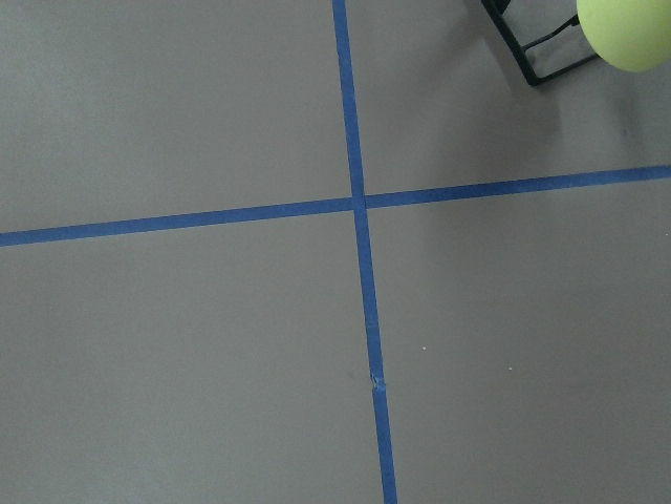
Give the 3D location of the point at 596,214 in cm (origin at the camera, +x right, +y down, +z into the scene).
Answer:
(19.6, -3.0, 36.8)

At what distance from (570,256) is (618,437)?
140 millimetres

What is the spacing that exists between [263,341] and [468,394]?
159 millimetres

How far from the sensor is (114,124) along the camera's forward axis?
372 millimetres

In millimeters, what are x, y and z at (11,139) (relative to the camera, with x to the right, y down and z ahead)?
(-249, -89, 372)

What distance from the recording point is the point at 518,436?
0.37 m

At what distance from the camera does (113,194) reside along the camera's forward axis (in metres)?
0.37

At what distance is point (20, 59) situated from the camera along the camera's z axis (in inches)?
14.70

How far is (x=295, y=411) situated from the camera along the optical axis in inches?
14.44

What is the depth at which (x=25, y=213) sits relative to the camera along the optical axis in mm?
370

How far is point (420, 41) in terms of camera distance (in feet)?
1.22

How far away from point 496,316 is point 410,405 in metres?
0.09

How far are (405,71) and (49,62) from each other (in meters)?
0.27

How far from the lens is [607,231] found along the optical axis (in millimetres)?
368

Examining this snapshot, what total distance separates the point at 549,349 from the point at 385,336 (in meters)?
0.12

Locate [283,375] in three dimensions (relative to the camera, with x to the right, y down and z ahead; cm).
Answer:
(-3.9, 9.0, 36.7)

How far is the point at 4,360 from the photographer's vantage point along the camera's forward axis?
368mm

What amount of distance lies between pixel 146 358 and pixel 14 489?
14.3cm
